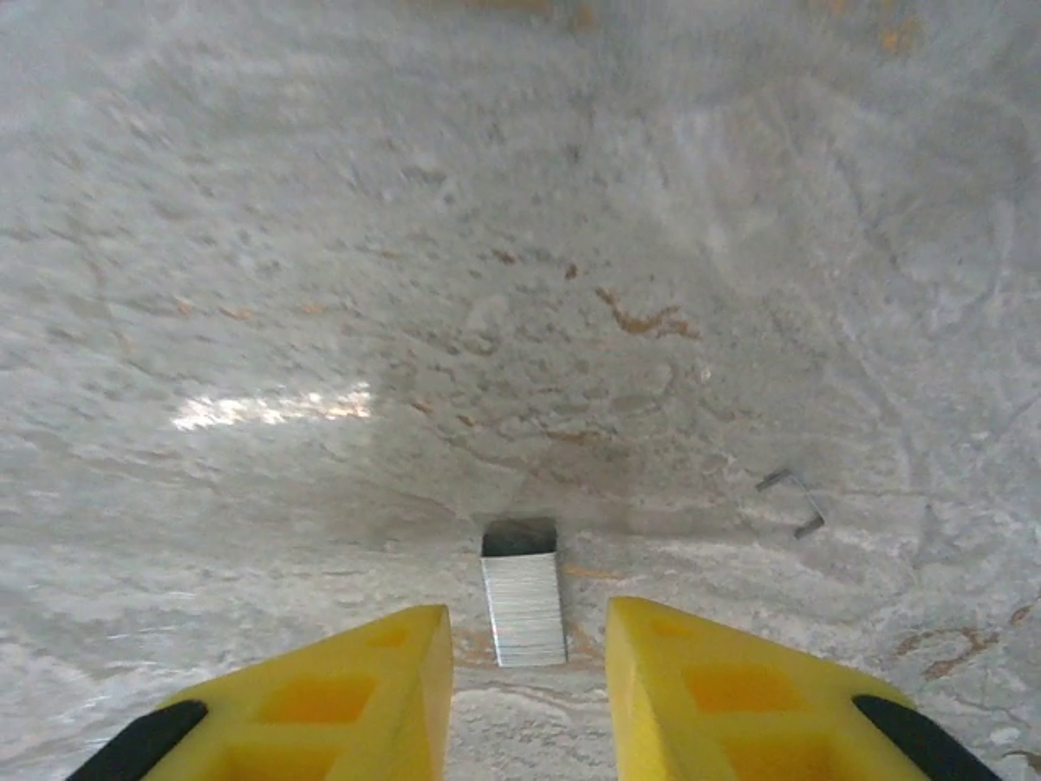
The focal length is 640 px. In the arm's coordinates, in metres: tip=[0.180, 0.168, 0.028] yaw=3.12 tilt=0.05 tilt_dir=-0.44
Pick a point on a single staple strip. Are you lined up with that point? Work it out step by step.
Single staple strip: pixel (524, 606)
Spot straight below the gripper: (533, 561)
Error right in the picture ~ -0.002 m
Error up in the picture ~ -0.010 m
Picture right, in the arm's axes = (cos(yaw), sin(yaw)) = (cos(3.12), sin(3.12)) = (-1.000, 0.022)
Picture up, in the arm's axes = (-sin(yaw), cos(yaw)) = (-0.022, -1.000)
Move = error right * picture right + error up * picture up = -0.002 * (-1.000, 0.022) + (-0.010) * (-0.022, -1.000) = (0.002, 0.010) m
Goal = tip + move = (0.180, 0.168) + (0.002, 0.010) = (0.182, 0.178) m
Distance to move = sqrt(0.002**2 + 0.010**2) = 0.010 m
Lined up (within 0.02 m)? 0.010 < 0.02, so yes
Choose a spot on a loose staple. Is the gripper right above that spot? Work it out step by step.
Loose staple: pixel (810, 527)
Spot straight below the gripper: (533, 561)
Error right in the picture ~ 0.047 m
Error up in the picture ~ 0.005 m
Picture right, in the arm's axes = (cos(yaw), sin(yaw)) = (cos(3.12), sin(3.12)) = (-1.000, 0.022)
Picture up, in the arm's axes = (-sin(yaw), cos(yaw)) = (-0.022, -1.000)
Move = error right * picture right + error up * picture up = 0.047 * (-1.000, 0.022) + 0.005 * (-0.022, -1.000) = (-0.047, -0.004) m
Goal = tip + move = (0.180, 0.168) + (-0.047, -0.004) = (0.133, 0.164) m
Distance to move = sqrt((-0.047)**2 + (-0.004)**2) = 0.047 m
Lined up (within 0.02 m)? 0.047 >= 0.02, so no
